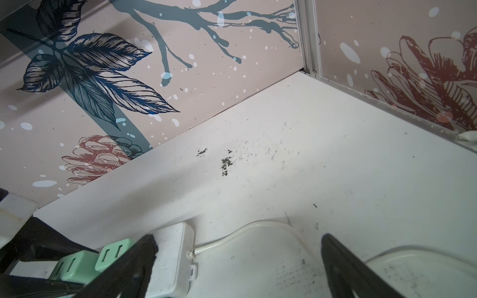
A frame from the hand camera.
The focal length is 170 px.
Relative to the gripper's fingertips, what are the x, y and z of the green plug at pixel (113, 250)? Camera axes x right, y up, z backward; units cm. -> (-14.3, -6.3, -9.9)
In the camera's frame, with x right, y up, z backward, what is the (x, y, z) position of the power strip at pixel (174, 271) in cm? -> (-7.5, -13.9, -19.8)
